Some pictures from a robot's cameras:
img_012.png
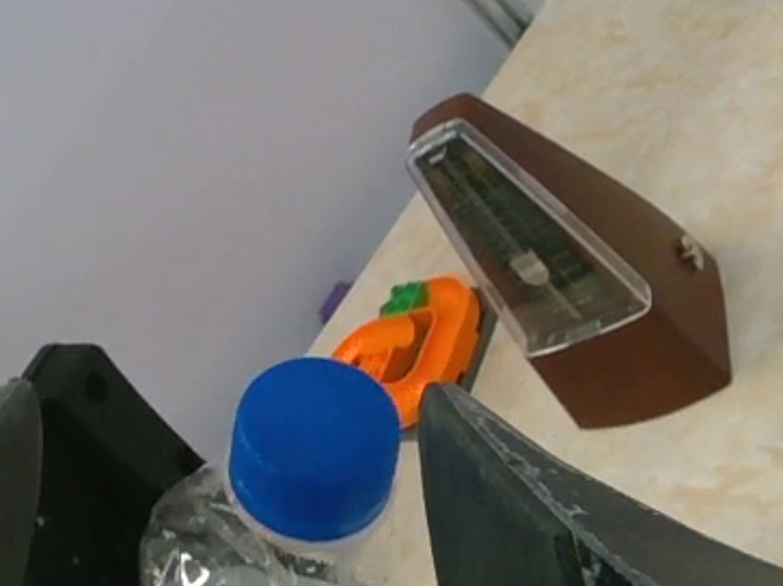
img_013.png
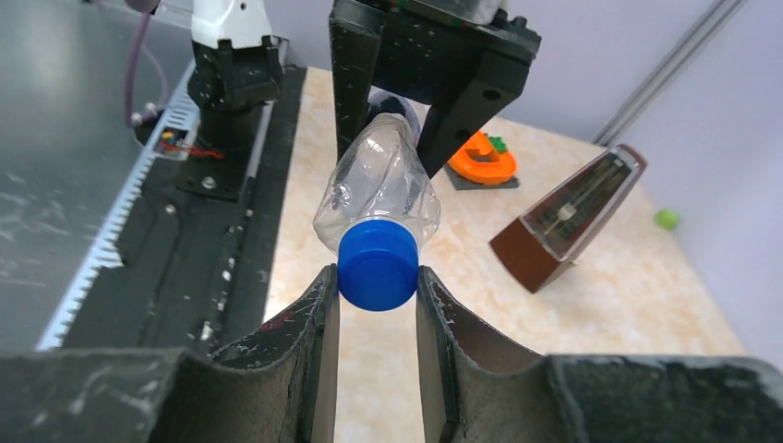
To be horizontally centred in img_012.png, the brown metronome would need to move left.
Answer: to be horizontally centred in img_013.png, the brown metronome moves left.
